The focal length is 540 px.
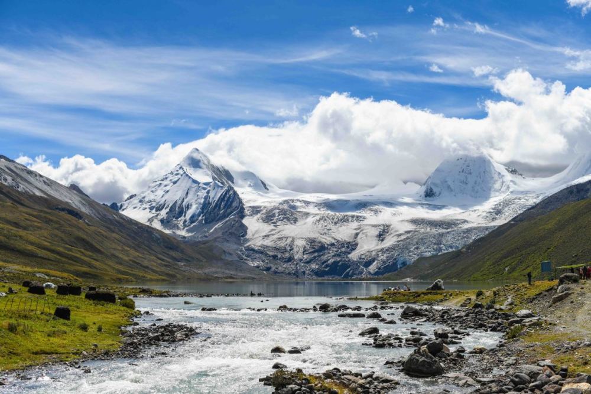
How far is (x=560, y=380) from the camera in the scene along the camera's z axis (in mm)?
32500

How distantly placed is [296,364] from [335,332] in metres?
25.4

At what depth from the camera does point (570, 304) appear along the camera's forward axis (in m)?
63.6

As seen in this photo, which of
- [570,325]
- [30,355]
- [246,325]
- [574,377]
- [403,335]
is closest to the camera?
[574,377]

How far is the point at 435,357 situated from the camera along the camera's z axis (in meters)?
46.4

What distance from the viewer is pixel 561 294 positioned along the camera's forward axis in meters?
68.4

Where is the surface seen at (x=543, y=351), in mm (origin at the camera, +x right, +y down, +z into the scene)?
(19948, 12459, 43188)

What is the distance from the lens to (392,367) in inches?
1768

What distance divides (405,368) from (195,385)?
16.4 m

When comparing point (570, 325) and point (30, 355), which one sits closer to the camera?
point (30, 355)

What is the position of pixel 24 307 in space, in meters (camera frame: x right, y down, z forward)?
(-29.58, 12.06, 58.59)

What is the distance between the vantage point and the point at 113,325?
64938 mm

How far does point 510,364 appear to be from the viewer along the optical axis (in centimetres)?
4203

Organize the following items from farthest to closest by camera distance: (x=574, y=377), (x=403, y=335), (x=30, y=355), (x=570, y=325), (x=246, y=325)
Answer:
(x=246, y=325) > (x=403, y=335) > (x=570, y=325) > (x=30, y=355) > (x=574, y=377)

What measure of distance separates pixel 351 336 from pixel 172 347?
22.5 metres

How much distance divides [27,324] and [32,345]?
17.3 feet

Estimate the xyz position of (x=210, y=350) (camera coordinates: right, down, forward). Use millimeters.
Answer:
(-8572, 15531, 54250)

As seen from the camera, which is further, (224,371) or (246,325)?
(246,325)

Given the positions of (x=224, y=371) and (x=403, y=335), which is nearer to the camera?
(x=224, y=371)

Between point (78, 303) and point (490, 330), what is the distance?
56.3 meters

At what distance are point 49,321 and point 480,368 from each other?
4096 centimetres

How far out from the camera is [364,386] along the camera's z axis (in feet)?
122

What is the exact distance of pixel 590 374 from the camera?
1288 inches
